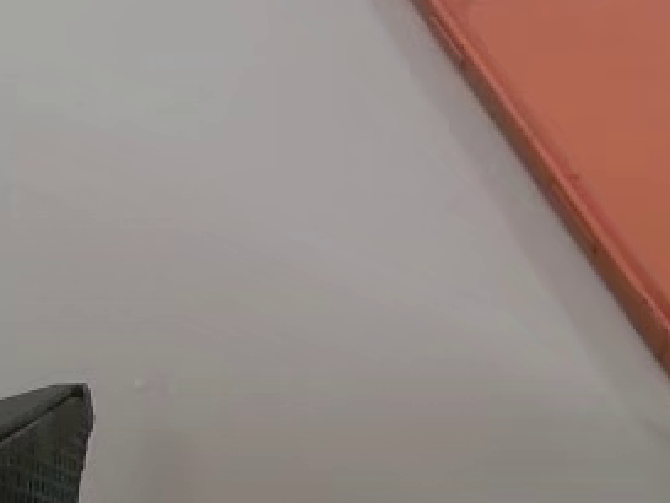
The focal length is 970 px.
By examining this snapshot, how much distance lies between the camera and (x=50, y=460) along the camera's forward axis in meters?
0.089

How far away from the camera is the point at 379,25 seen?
21.1 cm

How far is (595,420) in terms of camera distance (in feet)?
0.452

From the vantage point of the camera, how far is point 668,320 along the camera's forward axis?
0.456 ft

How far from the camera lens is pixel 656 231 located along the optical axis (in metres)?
0.151

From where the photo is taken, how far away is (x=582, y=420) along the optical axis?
0.138 metres

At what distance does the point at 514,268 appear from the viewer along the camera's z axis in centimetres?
16.0

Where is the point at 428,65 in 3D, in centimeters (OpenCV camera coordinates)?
(1.9, -3.7, 20.0)

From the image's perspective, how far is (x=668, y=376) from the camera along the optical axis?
0.464ft

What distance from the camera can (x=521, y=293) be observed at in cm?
15.6

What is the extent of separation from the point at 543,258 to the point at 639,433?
0.036 m

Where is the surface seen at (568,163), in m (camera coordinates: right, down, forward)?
(0.039, -0.014, 0.163)

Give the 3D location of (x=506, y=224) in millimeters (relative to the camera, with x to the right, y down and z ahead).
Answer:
(29, -4, 167)
